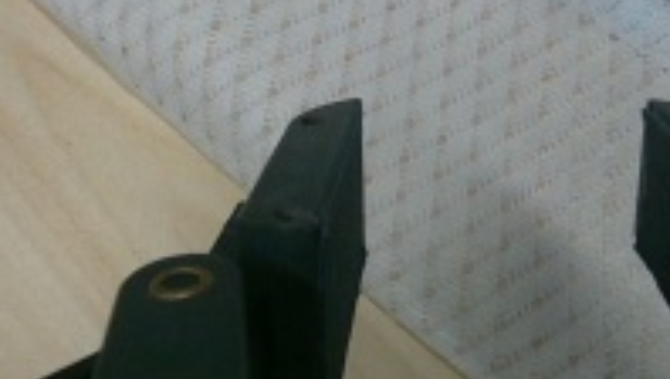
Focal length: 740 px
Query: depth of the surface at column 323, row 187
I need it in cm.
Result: 7.8 centimeters
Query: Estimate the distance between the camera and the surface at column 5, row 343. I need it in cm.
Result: 14.6 centimeters
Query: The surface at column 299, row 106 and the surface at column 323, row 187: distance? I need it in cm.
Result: 6.7 centimeters
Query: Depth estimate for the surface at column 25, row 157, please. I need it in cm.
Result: 15.3 centimeters
